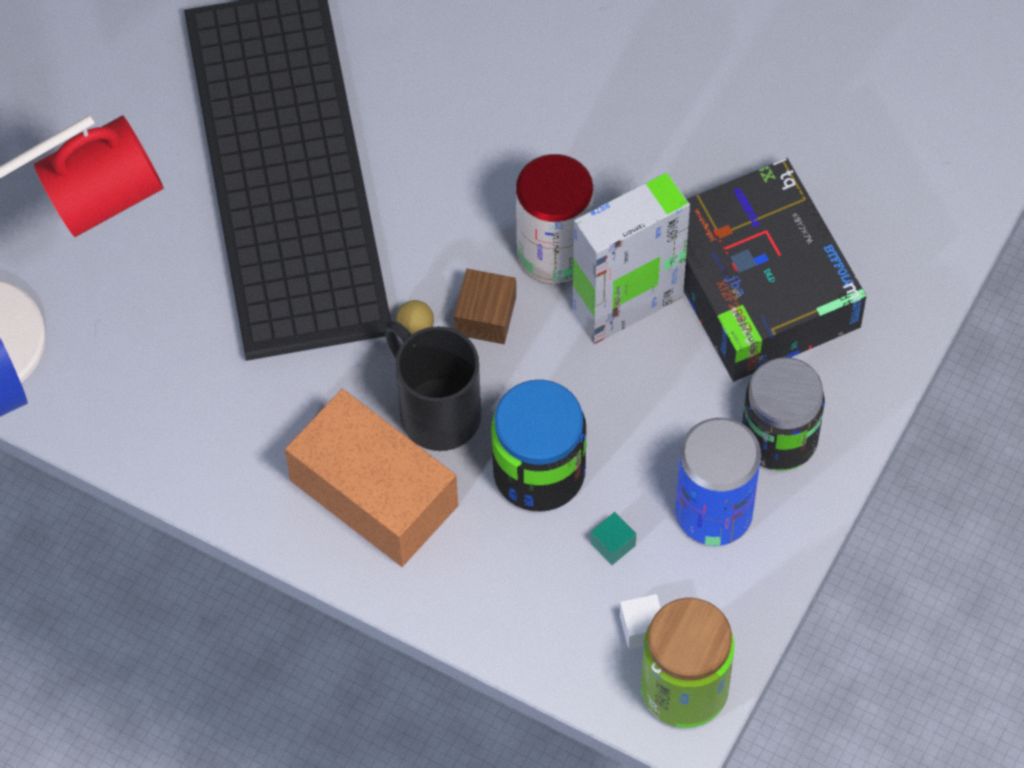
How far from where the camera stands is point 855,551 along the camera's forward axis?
3.726 meters

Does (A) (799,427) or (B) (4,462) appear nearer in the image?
(A) (799,427)

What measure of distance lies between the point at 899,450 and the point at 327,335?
3.325 ft

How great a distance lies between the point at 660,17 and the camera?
10.219 ft

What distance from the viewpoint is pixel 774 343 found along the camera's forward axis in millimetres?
2920

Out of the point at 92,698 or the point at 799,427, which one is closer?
the point at 799,427

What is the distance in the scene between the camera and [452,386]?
2.949 metres

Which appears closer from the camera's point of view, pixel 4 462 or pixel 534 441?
pixel 534 441

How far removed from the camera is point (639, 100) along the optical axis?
10.095 feet

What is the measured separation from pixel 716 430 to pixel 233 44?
0.614m

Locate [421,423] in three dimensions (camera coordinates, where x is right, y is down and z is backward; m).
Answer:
(-0.076, 0.033, -2.885)

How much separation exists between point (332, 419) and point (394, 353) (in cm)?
9.8

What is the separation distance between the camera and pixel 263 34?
10.142 feet

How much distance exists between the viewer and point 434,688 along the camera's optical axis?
3.662m

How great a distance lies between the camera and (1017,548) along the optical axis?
372.6 centimetres

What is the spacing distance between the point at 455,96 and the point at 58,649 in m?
0.924

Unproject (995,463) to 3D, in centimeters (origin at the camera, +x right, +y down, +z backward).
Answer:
(53.3, 8.8, -377.1)
